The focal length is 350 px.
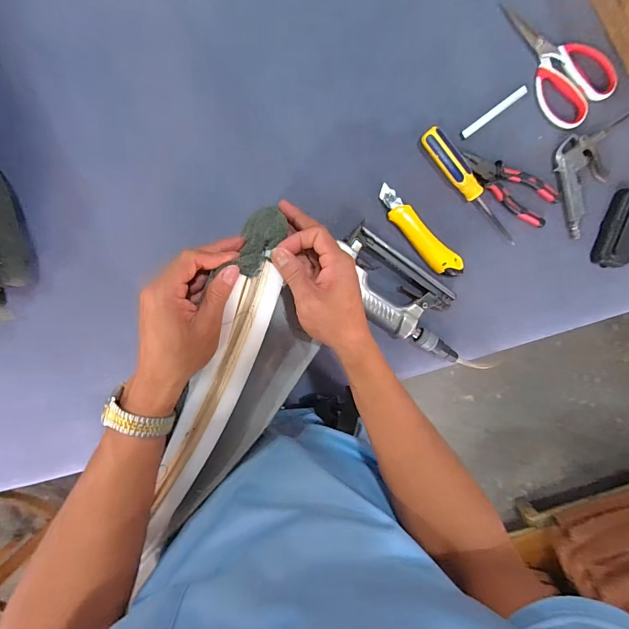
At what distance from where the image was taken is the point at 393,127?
0.487 metres

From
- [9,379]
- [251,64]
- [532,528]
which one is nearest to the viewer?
[251,64]

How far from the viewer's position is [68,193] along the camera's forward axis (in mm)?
527

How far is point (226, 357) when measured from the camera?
36.2cm

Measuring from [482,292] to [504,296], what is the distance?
0.039 meters

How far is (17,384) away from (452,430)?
51.72 inches

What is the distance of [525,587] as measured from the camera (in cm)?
27.6

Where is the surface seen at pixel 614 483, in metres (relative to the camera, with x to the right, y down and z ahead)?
(1.157, 0.647, 1.342)

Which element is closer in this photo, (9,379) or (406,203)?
(406,203)

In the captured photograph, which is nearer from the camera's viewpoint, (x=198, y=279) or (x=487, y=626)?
(x=487, y=626)

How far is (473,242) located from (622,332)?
1216mm

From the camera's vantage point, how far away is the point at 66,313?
58.6cm

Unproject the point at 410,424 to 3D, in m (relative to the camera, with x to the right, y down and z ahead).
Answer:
(0.092, 0.104, 0.336)

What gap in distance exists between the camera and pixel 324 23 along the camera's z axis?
0.450m

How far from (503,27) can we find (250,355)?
0.556m

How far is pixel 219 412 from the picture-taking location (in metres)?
0.360

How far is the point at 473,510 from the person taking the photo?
31.0 cm

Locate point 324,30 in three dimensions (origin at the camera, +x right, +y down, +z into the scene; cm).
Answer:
(1.4, -36.9, 45.2)

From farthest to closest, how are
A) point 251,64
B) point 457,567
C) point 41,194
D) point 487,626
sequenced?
point 41,194 → point 251,64 → point 457,567 → point 487,626

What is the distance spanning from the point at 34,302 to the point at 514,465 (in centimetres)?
158.0

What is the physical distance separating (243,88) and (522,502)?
5.338 feet

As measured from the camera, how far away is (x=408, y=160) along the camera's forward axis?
49.7 centimetres

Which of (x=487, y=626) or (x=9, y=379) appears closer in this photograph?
(x=487, y=626)
